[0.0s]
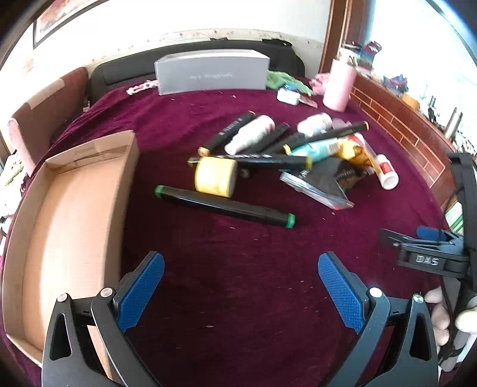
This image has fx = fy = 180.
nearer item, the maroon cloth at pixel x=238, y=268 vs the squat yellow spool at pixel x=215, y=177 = the maroon cloth
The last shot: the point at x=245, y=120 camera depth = 27.8 centimetres
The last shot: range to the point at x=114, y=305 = 5.5 centimetres
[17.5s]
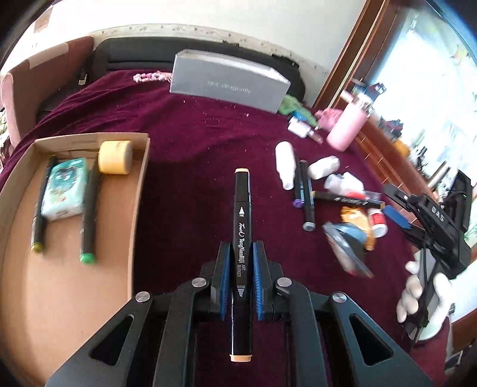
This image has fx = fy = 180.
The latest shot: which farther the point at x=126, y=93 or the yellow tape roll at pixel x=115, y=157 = the point at x=126, y=93
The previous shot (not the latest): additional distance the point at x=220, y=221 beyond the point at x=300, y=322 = 5.6 centimetres
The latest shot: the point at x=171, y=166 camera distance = 21.9 centimetres
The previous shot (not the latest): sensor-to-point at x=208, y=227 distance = 17.0 centimetres
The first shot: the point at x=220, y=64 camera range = 34.5 centimetres
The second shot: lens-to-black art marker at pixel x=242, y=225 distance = 11.9 centimetres
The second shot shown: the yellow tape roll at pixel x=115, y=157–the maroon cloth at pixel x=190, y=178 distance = 9.5 centimetres
